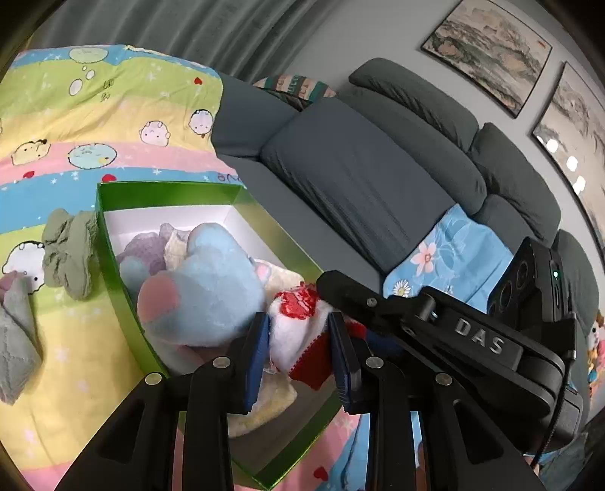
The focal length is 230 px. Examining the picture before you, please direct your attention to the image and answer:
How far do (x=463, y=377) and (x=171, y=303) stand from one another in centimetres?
12.1

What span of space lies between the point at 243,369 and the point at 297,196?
24.85 inches

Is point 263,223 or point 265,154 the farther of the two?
point 265,154

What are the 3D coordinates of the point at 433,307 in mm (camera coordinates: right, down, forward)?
(46, 17, 69)

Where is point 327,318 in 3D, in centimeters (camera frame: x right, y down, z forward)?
(1.4, 3.0, 11.4)

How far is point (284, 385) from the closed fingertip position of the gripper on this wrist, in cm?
6.3

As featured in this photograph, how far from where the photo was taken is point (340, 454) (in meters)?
0.170

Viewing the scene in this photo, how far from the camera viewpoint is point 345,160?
611mm

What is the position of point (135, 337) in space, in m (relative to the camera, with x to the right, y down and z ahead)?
(-0.104, 0.049, 0.114)

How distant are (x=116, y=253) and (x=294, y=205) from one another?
1.536ft

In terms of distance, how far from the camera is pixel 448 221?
52.9 centimetres

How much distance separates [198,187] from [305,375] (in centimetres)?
24.0

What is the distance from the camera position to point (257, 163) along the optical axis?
69.4 centimetres

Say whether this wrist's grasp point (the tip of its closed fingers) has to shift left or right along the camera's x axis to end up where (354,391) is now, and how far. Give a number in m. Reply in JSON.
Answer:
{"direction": "right", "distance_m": 0.019}

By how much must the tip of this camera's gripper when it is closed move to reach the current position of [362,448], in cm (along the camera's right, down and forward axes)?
(6.9, 17.6, 5.9)

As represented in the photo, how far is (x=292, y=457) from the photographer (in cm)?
9.8

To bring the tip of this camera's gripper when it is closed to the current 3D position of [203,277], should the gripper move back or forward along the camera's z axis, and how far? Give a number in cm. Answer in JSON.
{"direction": "back", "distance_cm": 2.1}

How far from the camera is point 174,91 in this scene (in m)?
0.365

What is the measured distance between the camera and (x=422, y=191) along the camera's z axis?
586 mm

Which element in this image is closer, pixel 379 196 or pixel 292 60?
pixel 379 196

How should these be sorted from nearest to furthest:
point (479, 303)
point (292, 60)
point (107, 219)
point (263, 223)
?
point (107, 219) < point (263, 223) < point (479, 303) < point (292, 60)

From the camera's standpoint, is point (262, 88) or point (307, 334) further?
point (262, 88)

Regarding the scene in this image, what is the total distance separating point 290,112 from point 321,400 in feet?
2.920

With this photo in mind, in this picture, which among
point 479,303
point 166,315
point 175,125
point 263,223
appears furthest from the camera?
point 479,303

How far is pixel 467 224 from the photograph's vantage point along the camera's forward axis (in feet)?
1.718

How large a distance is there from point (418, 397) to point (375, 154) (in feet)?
2.238

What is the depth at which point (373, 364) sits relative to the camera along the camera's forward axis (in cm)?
7.7
